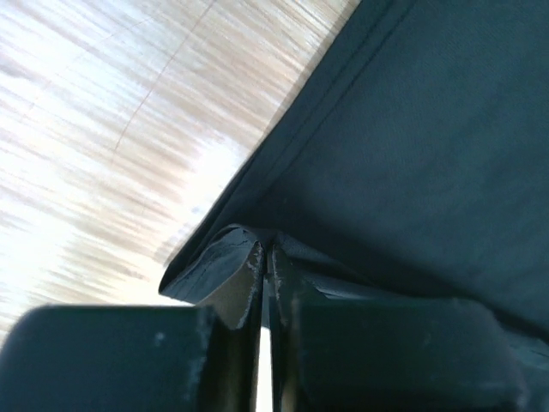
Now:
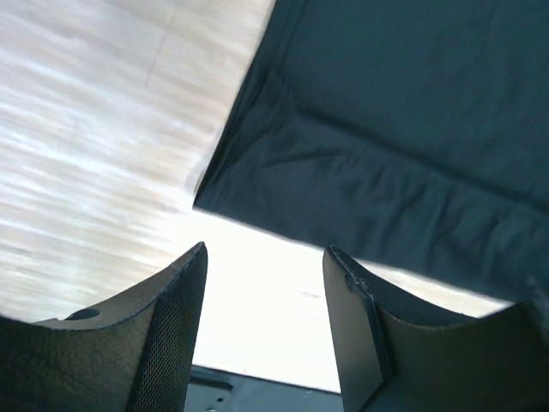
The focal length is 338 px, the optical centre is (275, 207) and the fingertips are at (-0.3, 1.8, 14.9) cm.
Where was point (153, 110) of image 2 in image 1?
[122, 176]
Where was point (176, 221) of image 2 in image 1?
[140, 285]
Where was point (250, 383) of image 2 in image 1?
out of view
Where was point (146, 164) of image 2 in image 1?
[110, 229]
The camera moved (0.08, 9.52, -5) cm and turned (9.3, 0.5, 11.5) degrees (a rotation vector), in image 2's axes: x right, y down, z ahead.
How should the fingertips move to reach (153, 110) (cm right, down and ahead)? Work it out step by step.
Match in image 1: (122, 176)
Lens distortion: small
Corrected for the turn = (122, 176) rotated by (-9.3, -0.5, -11.5) degrees = (120, 262)
Shift in y = 262 - 110 = 152 px
Pixels from centre = 262 - 207 = 55 px
Depth = (focal length * move down - pixels from centre * move ahead) / shift = (338 * 9.52 - 55 * (-5)) / 152 = (3217.76 - (-275)) / 152 = 3492.76 / 152 = 23.0 cm
Right of the camera = (x - centre x) * depth / focal length = (153 - 275) * 23.0 / 338 = -8.3 cm
Down from the camera = (y - centre y) * depth / focal length = (110 - 207) * 23.0 / 338 = -6.6 cm
Offset = (right, down, depth) - fingertips = (-8.3, -6.6, 23.0) - (-0.3, 1.8, 14.9) = (-8.0, -8.4, 8.1) cm
Would closing now pinch that exact spot? no
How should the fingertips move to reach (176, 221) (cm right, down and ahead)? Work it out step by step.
Match in image 1: (140, 285)
Lens distortion: small
Corrected for the turn = (140, 285) rotated by (-9.3, -0.5, -11.5) degrees = (154, 374)
Shift in y = 374 - 221 = 153 px
Pixels from centre = 374 - 207 = 167 px
Depth = (focal length * move down - pixels from centre * move ahead) / shift = (338 * 9.52 - 167 * (-5)) / 153 = (3217.76 - (-835)) / 153 = 4052.76 / 153 = 26.5 cm
Right of the camera = (x - centre x) * depth / focal length = (176 - 275) * 26.5 / 338 = -7.8 cm
Down from the camera = (y - centre y) * depth / focal length = (221 - 207) * 26.5 / 338 = 1.1 cm
Offset = (right, down, depth) - fingertips = (-7.8, 1.1, 26.5) - (-0.3, 1.8, 14.9) = (-7.5, -0.7, 11.6) cm
Would closing now pinch that exact spot? no
